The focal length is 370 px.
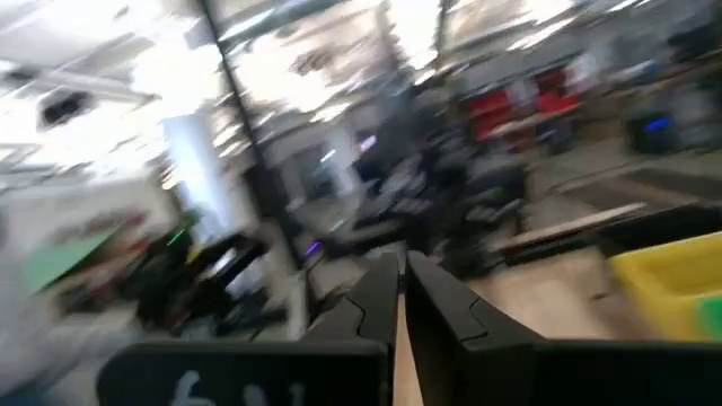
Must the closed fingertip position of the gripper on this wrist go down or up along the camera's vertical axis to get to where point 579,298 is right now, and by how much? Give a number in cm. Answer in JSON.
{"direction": "down", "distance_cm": 12.5}

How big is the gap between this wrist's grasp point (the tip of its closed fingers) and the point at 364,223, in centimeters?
130.5

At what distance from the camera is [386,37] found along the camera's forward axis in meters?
4.01

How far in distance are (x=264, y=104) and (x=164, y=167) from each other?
4.214 ft

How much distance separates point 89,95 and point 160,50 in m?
0.88

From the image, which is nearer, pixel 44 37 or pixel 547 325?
pixel 547 325

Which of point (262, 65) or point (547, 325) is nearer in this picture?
point (547, 325)

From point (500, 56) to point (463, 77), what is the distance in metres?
0.47

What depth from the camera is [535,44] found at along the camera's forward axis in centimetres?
413.7

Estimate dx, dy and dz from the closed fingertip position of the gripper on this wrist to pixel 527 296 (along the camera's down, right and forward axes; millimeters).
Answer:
(136, 265, 516)

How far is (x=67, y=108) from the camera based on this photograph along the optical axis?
11.570 ft

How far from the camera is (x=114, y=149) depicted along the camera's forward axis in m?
3.73

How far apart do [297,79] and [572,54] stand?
122.88 inches

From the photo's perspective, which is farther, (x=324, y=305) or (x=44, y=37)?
(x=44, y=37)

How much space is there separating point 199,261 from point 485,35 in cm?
425.0

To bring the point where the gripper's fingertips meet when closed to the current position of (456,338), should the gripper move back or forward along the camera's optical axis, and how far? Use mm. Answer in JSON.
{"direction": "back", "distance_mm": 47}

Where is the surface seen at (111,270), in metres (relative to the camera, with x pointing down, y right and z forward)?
(0.512, -2.025, 2.882)

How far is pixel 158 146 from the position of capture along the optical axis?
3734 mm

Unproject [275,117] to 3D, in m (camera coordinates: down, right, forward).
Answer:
(-1.017, -1.045, 4.242)

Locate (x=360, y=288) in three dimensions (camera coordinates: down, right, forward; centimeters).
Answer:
(1.8, -0.1, 7.9)

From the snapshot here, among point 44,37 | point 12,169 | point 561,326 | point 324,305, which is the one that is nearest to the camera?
point 561,326

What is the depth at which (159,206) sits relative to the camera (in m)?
3.83

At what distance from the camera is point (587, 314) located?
1.701 feet

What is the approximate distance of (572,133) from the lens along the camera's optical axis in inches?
167.19

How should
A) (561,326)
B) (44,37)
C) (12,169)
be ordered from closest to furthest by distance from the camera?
(561,326) → (44,37) → (12,169)

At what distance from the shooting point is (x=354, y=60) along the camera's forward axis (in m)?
4.09

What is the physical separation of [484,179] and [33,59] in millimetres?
3719
